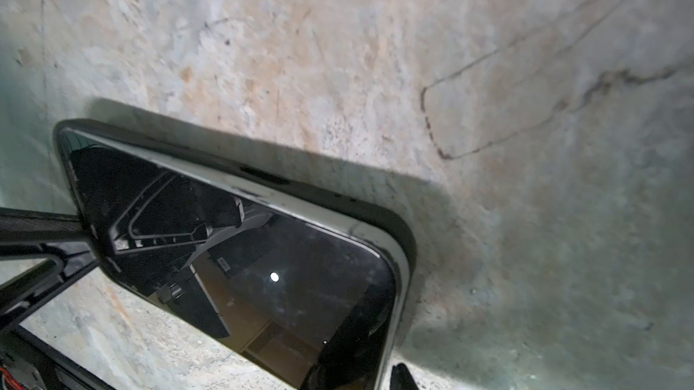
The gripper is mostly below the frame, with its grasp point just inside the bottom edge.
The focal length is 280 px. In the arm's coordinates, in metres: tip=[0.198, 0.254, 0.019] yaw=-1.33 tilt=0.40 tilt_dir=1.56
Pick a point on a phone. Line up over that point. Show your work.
Phone: at (280, 263)
Spot straight below the gripper: (355, 377)
Error right in the picture: about -0.027 m
Error up in the picture: about 0.034 m
Picture right, in the arm's axes = (cos(yaw), sin(yaw)) = (cos(-1.33), sin(-1.33)) = (0.238, -0.971)
Picture up, in the arm's axes = (-sin(yaw), cos(yaw)) = (0.971, 0.238)
Move = error right * picture right + error up * picture up = -0.027 * (0.238, -0.971) + 0.034 * (0.971, 0.238) = (0.027, 0.034) m
New position = tip + move = (0.198, 0.254) + (0.027, 0.034) = (0.225, 0.288) m
Distance to move = sqrt(0.027^2 + 0.034^2) = 0.043 m
Lined up to begin with (within 0.02 m)? 0.043 >= 0.02, so no
